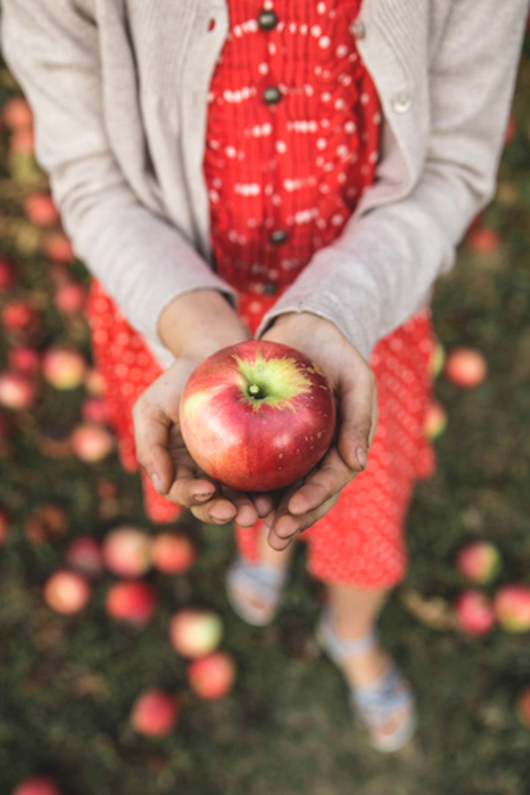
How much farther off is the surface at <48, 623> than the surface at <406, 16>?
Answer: Around 45.7cm, I think.
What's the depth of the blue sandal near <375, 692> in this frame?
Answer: Close to 92.6cm.
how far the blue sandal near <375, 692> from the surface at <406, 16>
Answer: It comes to 66.2cm.
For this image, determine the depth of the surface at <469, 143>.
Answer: The depth is 61.6cm.
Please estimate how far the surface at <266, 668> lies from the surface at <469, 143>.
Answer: roughly 60.8cm
